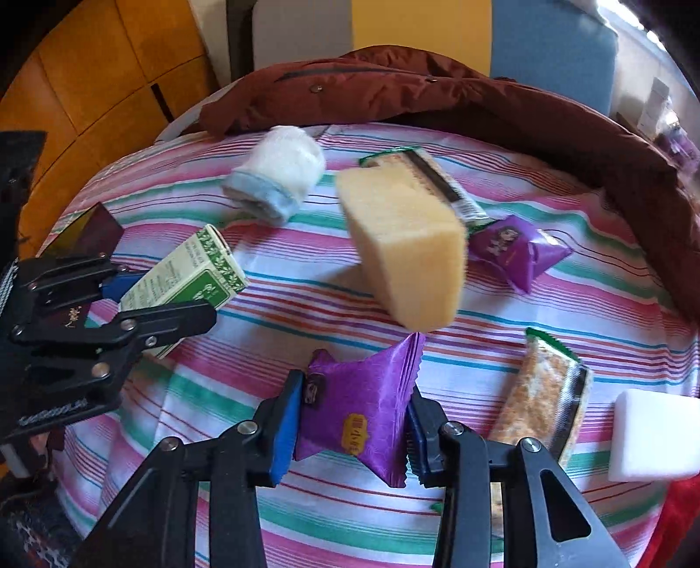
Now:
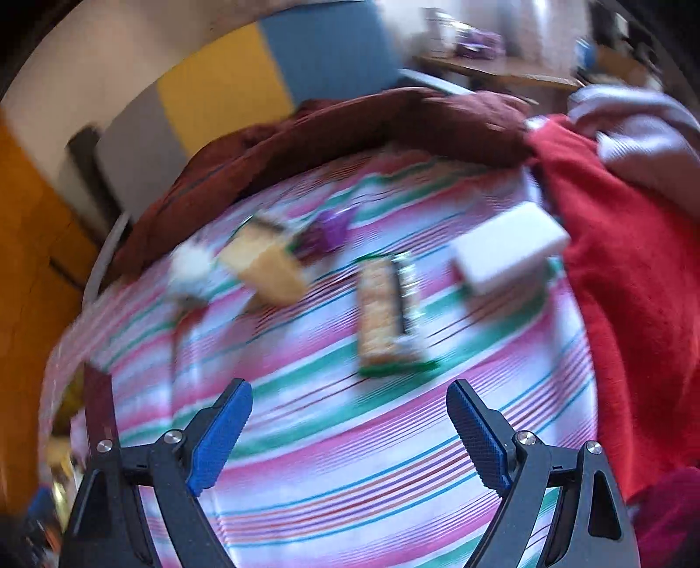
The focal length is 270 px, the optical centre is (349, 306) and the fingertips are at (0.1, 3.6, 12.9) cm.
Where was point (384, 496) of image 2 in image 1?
out of view
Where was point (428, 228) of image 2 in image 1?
[609, 341]
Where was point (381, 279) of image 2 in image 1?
[549, 392]
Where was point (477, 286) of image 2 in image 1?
[621, 474]
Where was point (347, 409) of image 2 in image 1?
[388, 537]
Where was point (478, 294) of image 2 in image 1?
[613, 479]
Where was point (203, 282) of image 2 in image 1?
[284, 193]
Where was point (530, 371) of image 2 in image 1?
out of view
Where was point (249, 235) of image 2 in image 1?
[394, 173]
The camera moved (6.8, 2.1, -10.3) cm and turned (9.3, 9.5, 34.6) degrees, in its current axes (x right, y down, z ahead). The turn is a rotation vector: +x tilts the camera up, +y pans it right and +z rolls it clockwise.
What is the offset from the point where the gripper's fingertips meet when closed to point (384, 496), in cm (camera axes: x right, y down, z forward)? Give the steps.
Same point in image 1: out of view, so can't triangulate
Depth ≈ 14.4 cm
Right of the camera ≈ 2.3 cm
Down from the camera ≈ 12.5 cm
Offset = (right, down, depth) - fingertips = (2.3, 12.5, 14.4) - (0.1, 3.6, 12.9) = (2.2, 8.9, 1.5) cm
Would closing now pinch that exact spot? no
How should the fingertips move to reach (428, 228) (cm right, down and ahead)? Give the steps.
Same point in image 1: (609, 341)
Lens distortion: too large to triangulate
Depth ≈ 24.9 cm
Right of the camera ≈ 7.8 cm
Down from the camera ≈ -7.7 cm
Offset = (right, down, depth) - fingertips = (7.8, -7.7, 24.9) - (0.1, 3.6, 12.9) = (7.7, -11.3, 12.0) cm
Would closing now pinch that exact spot? no
